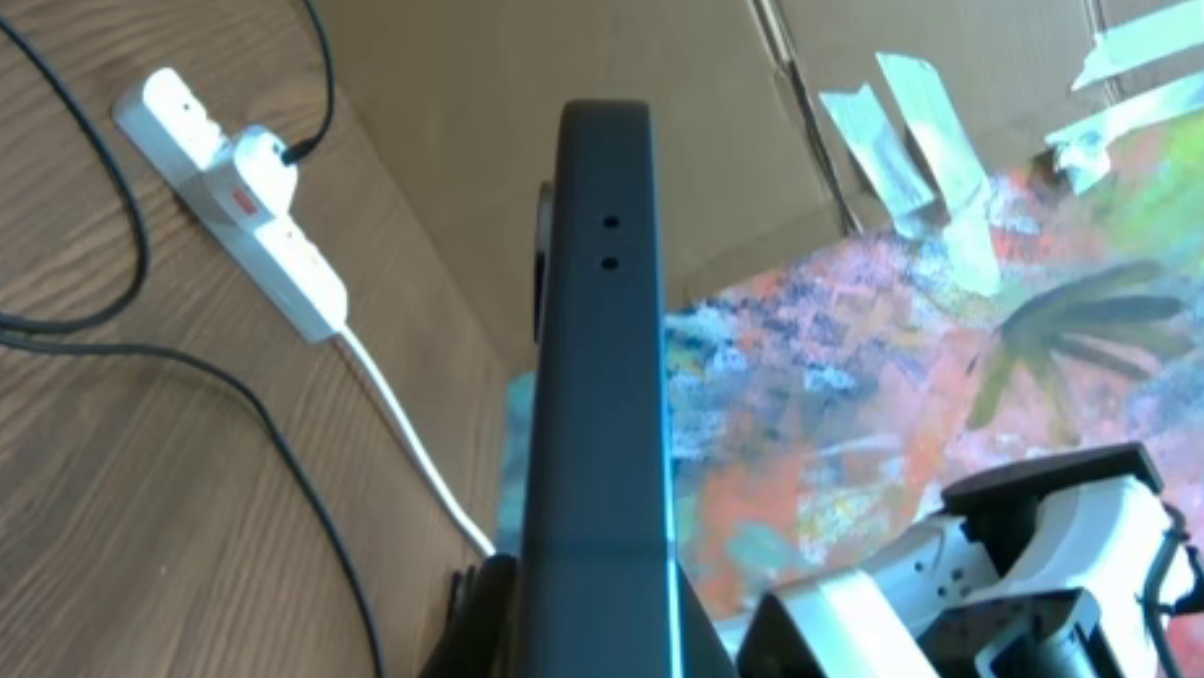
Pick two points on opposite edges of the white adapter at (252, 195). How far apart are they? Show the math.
Physical size ≈ 20.3 cm
Edge pixels: (148, 78), (347, 302)
Apparent size = √((347 - 148)² + (302 - 78)²) = 300 px
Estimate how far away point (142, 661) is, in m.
0.35
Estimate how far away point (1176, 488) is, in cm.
117.4
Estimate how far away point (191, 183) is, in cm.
52.2
